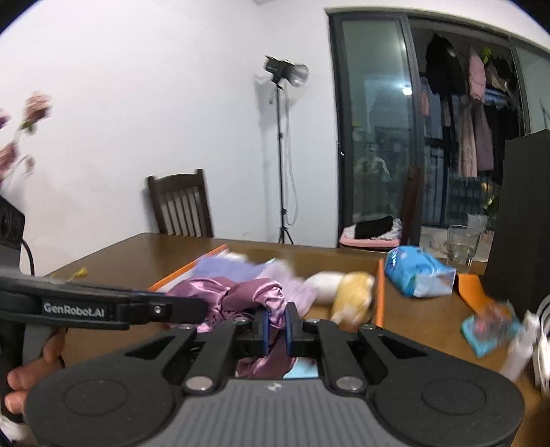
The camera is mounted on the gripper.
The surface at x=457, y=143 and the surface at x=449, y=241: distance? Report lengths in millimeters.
2756 mm.
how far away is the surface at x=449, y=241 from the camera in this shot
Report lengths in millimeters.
482 mm.
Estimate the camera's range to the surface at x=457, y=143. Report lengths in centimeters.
224.3 cm.
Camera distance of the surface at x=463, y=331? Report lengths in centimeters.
29.6 cm.
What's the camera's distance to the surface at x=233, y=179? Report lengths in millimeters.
1611 mm.
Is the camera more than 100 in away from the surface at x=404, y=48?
Nope.
